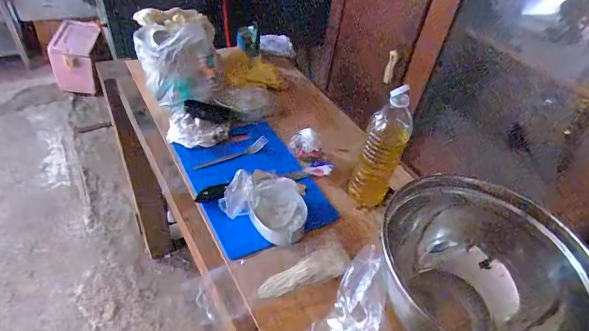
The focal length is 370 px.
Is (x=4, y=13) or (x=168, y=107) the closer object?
(x=168, y=107)

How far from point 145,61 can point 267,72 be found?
32.4 centimetres

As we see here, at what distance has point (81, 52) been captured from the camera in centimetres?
207.2

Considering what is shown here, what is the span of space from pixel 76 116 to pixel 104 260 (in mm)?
1030

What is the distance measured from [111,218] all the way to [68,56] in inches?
40.28

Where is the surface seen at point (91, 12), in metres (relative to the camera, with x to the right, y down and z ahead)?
(-0.947, -0.714, 1.715)

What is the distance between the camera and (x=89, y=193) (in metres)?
1.824

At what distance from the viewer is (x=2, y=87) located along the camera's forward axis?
2127mm

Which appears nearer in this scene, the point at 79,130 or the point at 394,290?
the point at 394,290

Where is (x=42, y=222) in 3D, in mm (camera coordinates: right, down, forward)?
(-1187, 269, 1736)

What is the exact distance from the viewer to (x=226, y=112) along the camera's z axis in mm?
878

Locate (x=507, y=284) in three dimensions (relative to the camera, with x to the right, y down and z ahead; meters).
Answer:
(0.342, 0.191, 0.590)

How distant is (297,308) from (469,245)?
0.991 ft

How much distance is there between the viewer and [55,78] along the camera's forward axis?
84.82 inches

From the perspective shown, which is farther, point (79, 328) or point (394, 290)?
point (79, 328)

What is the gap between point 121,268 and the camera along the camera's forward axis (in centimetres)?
160.1

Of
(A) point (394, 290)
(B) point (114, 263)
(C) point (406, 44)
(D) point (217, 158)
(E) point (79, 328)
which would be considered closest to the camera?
(A) point (394, 290)

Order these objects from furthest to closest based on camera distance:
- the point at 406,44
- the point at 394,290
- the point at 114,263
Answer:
1. the point at 114,263
2. the point at 406,44
3. the point at 394,290

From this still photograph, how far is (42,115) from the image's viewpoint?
7.100 feet

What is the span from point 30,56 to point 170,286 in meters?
1.603

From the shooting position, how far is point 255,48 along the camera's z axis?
1196 mm

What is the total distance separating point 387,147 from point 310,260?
253 mm

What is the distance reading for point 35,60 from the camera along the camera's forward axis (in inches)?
83.29
